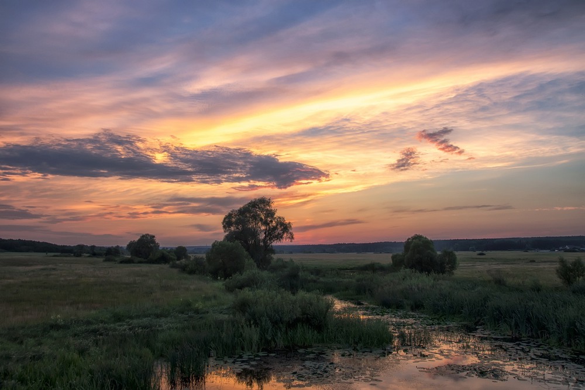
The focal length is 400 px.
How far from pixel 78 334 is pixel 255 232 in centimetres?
4647

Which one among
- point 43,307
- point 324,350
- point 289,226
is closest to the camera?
point 324,350

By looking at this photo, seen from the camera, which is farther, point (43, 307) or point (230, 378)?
point (43, 307)

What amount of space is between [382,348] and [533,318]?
21.9 feet

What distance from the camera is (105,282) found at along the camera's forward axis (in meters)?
37.1

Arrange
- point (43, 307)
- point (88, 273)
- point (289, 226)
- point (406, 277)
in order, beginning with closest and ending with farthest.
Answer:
point (43, 307)
point (406, 277)
point (88, 273)
point (289, 226)

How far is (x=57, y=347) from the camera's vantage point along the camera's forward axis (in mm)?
12383

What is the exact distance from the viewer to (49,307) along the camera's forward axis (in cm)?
2084

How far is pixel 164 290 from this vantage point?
104 ft

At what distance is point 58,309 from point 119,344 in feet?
32.4

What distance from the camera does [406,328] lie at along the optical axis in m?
17.1

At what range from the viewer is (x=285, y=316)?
14555mm

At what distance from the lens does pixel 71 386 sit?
28.1 feet

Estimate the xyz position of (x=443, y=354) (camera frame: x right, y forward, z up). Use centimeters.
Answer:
(478, 1255, -506)

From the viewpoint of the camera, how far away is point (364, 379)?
388 inches

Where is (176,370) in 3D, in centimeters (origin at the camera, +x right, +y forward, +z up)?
(-307, 1048, -465)

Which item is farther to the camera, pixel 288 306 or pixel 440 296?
pixel 440 296

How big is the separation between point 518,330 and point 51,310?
2140 cm

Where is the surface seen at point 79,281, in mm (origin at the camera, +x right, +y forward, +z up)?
(-19818, 36875, -8069)

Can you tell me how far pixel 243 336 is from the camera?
13.4 m

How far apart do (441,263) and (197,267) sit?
3491cm

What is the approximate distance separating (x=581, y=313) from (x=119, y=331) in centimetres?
1718
